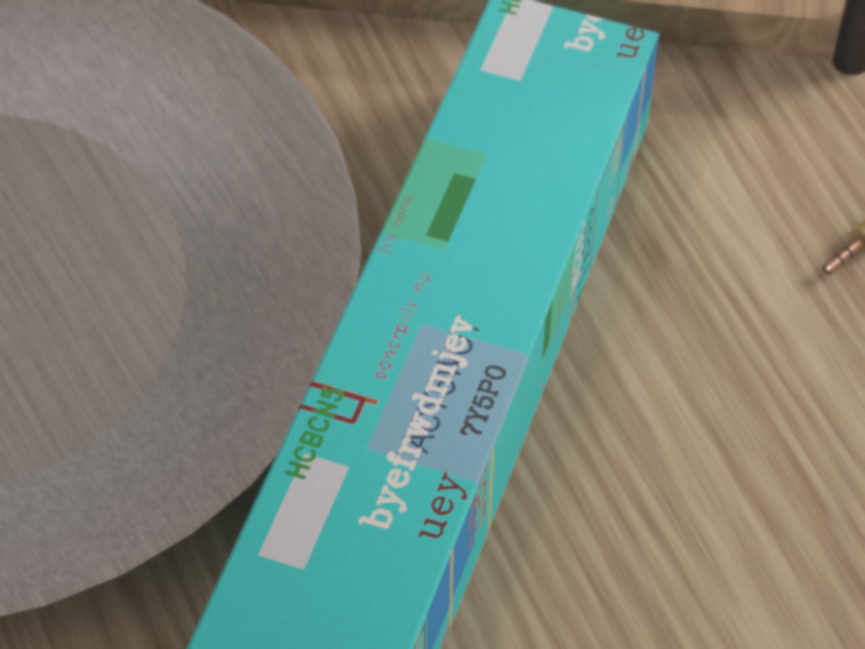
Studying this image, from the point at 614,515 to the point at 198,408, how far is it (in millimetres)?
103

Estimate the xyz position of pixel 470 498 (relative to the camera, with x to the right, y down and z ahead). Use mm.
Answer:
(8, 38, 480)

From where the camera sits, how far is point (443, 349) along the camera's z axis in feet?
1.649

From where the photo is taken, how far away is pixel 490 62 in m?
0.555

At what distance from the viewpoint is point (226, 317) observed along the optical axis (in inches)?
21.39

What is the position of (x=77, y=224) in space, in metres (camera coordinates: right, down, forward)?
(-0.093, -0.026, 0.566)

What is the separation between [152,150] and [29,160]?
0.108 ft

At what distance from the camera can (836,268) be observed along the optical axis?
558 millimetres

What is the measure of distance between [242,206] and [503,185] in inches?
2.89

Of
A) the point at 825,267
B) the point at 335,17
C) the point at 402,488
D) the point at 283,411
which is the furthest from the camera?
the point at 335,17

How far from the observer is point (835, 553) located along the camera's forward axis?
1.688ft

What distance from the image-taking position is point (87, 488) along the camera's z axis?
513 millimetres

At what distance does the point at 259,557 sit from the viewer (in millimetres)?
471

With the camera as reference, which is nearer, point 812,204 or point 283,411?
point 283,411

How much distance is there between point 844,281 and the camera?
0.561 m

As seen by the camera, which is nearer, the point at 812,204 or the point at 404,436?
the point at 404,436

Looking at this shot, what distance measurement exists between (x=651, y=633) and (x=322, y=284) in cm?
11.8

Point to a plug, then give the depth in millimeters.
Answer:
[846,250], 560 millimeters
